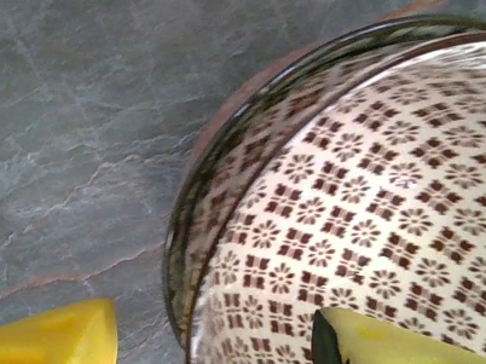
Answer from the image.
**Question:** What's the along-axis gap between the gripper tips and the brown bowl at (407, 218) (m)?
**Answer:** Approximately 0.064 meters.

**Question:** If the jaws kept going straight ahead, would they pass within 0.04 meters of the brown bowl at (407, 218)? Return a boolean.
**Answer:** False

